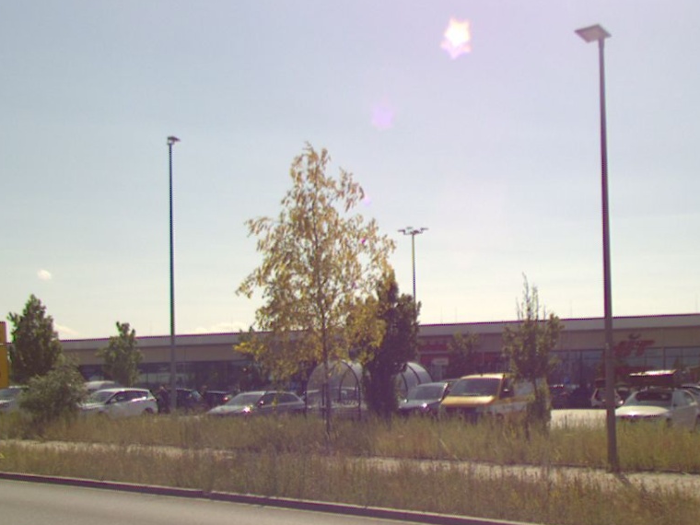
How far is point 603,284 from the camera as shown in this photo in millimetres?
15318

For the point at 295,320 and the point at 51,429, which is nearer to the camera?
the point at 295,320

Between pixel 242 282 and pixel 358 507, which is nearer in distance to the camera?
pixel 358 507

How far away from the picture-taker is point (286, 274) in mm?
21873

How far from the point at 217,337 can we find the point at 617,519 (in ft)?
223

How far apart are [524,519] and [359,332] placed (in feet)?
41.6

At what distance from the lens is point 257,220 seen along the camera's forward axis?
21.6 metres

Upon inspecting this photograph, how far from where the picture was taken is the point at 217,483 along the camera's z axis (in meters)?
13.4

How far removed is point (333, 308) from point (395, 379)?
5.11m

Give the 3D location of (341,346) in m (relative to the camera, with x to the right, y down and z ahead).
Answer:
(-0.20, 1.94, 21.75)

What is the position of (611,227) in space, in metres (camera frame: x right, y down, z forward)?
(4.37, -0.54, 15.66)

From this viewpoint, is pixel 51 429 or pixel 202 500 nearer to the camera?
pixel 202 500

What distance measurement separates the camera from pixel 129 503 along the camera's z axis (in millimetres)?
12073

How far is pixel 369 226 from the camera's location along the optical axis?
22296 mm

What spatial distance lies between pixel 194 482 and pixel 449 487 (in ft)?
12.4

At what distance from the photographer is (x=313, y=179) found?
2237 centimetres

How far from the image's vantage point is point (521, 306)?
24284mm

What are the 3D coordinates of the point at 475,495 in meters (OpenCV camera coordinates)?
(1.52, 2.73, 10.91)

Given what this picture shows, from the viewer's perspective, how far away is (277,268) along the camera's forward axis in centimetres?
2322

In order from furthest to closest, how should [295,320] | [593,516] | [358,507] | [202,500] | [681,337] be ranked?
[681,337]
[295,320]
[202,500]
[358,507]
[593,516]

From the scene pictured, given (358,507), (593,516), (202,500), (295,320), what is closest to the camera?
(593,516)

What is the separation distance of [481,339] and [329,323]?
2114 inches

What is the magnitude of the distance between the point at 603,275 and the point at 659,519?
6.61 metres
